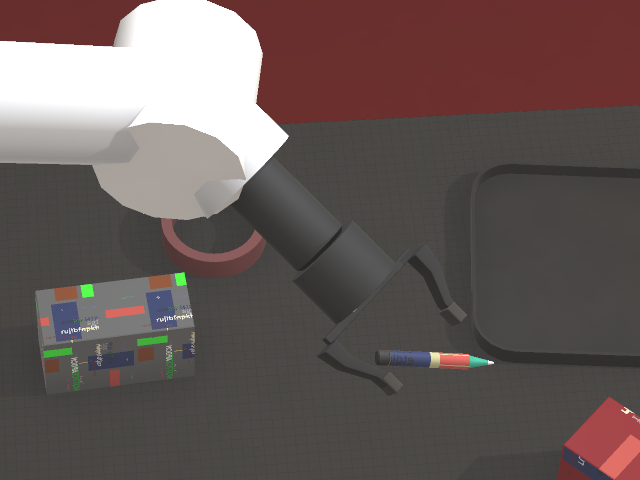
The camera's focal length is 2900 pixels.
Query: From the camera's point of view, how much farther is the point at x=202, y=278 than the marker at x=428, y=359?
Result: 0.48 m
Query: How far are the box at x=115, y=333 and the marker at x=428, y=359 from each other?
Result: 0.43 m
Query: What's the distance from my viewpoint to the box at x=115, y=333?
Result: 2.45 m
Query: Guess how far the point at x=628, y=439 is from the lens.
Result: 2.40 m
